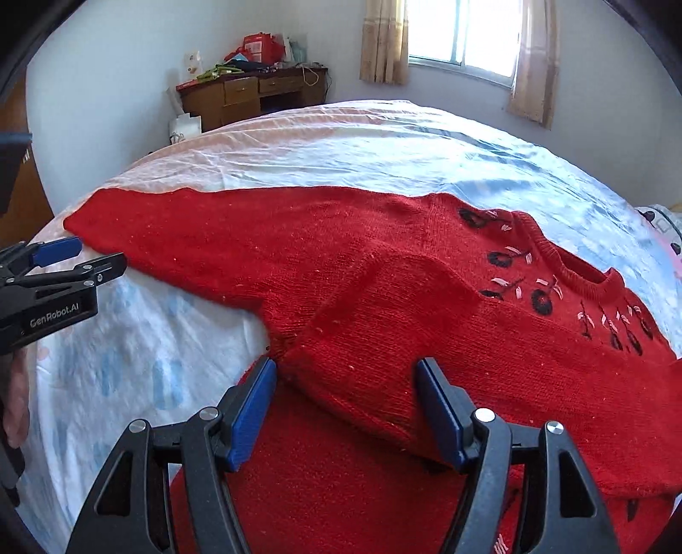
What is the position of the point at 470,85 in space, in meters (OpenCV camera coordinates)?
(0.914, -1.490, 1.271)

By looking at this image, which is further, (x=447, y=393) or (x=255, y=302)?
(x=255, y=302)

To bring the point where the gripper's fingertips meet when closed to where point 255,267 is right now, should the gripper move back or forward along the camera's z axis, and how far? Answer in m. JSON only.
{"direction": "forward", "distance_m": 0.025}

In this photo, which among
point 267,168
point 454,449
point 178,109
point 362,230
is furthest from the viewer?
point 178,109

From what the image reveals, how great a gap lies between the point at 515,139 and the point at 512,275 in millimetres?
1008

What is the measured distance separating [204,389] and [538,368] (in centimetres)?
17.0

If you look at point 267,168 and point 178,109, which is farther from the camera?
point 178,109

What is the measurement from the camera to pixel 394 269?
0.452 feet

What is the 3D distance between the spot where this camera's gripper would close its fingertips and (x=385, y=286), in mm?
44

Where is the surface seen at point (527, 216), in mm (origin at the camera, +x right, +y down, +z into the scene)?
(180, -75, 202)

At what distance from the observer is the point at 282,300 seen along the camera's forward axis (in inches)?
5.41

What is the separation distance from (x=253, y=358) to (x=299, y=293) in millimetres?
43

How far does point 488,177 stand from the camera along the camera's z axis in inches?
11.87

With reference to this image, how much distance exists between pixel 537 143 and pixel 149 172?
2099 millimetres

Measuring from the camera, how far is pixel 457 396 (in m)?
0.08

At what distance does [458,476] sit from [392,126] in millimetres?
624

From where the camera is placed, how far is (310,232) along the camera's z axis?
0.595 feet

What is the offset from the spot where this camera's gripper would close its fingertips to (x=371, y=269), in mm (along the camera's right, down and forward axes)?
(13, -49, 8)

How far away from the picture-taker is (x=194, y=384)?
10.6 centimetres

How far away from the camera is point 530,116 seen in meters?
1.09

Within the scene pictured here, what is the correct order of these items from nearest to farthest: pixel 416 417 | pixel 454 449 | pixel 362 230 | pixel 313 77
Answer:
pixel 454 449 < pixel 416 417 < pixel 362 230 < pixel 313 77

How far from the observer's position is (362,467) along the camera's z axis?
3.31 inches

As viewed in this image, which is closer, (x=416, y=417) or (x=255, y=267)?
(x=416, y=417)

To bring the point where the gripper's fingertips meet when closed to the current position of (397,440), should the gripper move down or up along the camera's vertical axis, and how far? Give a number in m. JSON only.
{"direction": "down", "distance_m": 0.020}

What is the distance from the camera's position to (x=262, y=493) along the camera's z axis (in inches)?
2.90

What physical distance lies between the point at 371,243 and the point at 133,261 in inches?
7.14

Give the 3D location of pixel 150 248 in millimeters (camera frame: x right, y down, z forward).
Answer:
(-153, -34, 162)
